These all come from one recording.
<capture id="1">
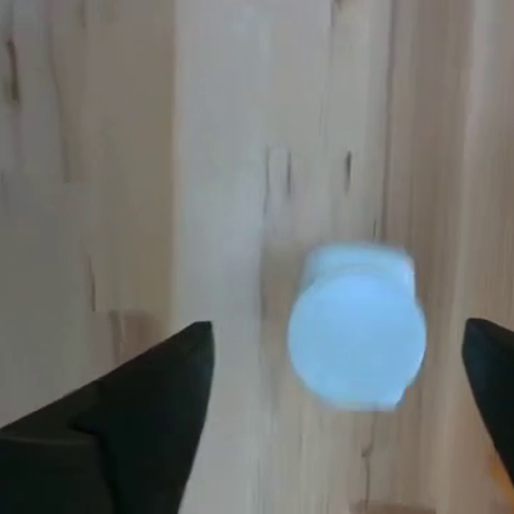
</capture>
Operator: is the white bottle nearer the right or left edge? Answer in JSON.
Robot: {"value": "right"}
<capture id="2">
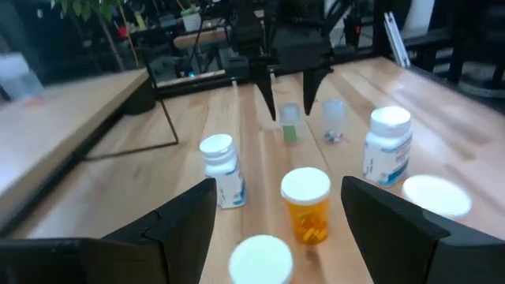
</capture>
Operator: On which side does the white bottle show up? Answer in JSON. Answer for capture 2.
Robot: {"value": "right"}
